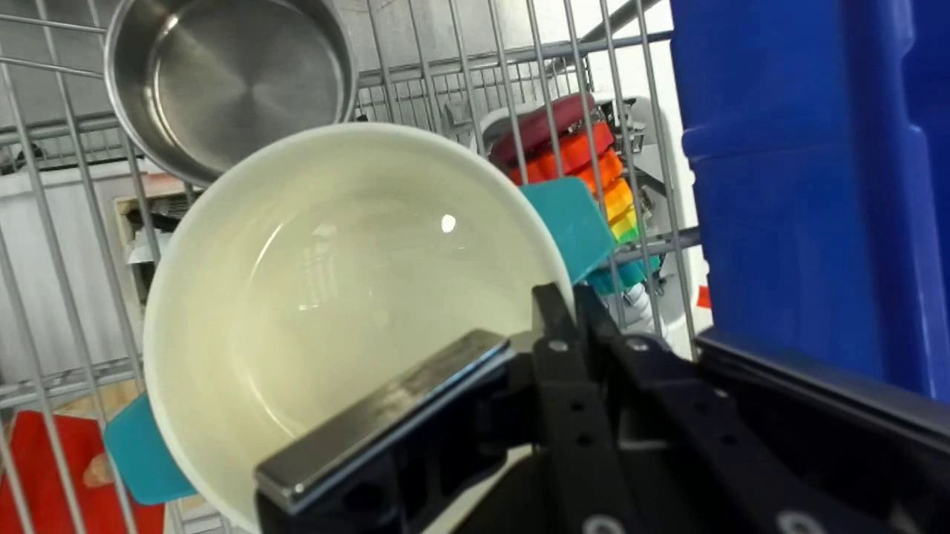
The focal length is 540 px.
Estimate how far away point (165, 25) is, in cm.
23.7
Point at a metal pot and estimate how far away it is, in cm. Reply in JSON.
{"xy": [237, 82], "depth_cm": 24.6}
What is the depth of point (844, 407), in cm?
10.4
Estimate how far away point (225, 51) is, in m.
0.244
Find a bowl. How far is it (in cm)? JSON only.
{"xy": [349, 297], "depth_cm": 20.3}
